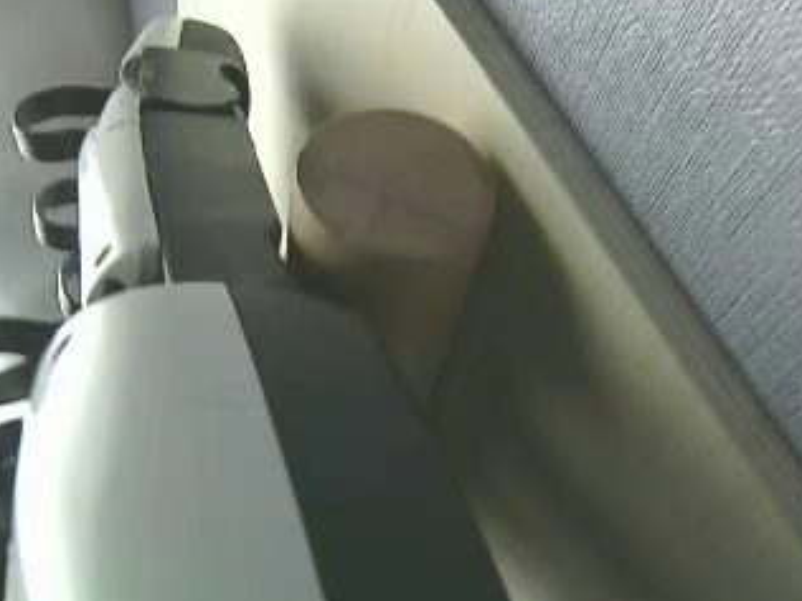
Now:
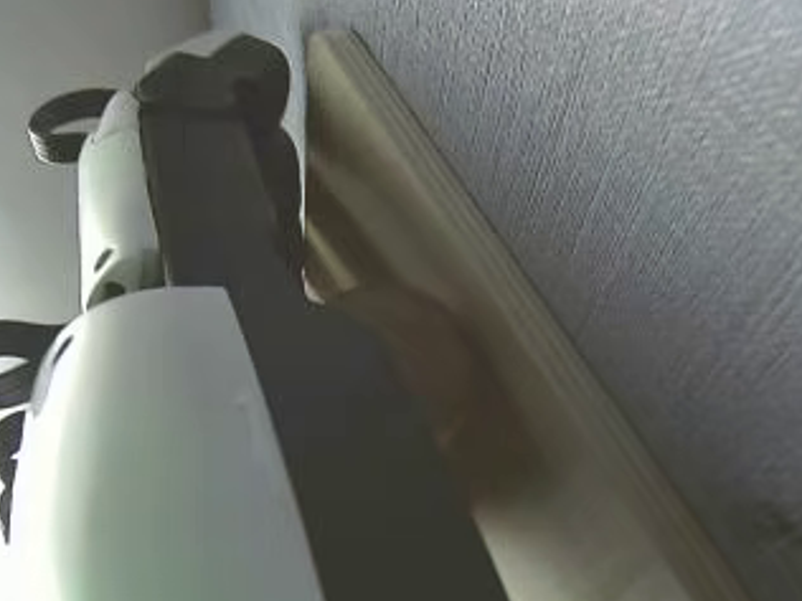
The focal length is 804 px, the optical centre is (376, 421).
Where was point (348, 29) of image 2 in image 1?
out of view
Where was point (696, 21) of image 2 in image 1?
out of view
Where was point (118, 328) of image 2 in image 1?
on the gripper
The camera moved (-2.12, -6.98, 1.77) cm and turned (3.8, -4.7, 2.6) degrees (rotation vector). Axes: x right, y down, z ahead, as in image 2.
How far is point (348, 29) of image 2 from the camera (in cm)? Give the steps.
Same point in image 1: out of view, so can't triangulate
Depth ≈ 14.2 cm
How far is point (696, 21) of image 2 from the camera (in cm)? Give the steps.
Same point in image 1: out of view, so can't triangulate
Depth ≈ 7.3 cm
